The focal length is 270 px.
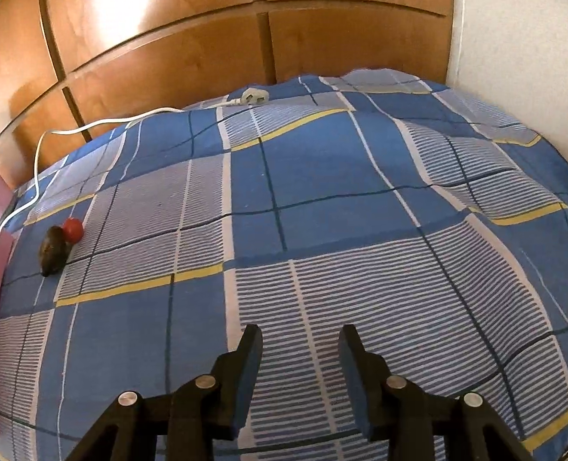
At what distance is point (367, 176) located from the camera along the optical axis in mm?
212

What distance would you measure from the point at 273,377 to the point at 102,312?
5.08 inches

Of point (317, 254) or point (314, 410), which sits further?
point (317, 254)

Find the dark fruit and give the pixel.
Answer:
(53, 250)

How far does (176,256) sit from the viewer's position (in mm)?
174

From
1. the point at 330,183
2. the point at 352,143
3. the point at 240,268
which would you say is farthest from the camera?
the point at 352,143

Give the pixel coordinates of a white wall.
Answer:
(541, 68)

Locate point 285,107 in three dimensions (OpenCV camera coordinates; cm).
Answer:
(0.0, -13.2, 26.3)

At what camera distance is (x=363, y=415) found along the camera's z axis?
5.9 cm

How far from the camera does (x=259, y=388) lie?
106mm

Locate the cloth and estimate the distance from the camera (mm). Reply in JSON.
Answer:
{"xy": [348, 218], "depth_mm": 180}

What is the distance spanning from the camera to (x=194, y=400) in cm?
6.3

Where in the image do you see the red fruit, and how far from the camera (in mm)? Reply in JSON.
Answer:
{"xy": [74, 228], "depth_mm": 202}

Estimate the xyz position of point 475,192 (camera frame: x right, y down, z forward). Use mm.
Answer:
(164, -39, 184)

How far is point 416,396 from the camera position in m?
0.06

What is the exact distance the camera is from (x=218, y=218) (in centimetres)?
19.4

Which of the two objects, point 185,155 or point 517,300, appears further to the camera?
point 185,155

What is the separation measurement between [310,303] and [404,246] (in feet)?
0.24

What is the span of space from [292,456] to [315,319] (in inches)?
2.78

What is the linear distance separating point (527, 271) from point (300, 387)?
0.14m

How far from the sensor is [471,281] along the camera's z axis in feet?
0.42
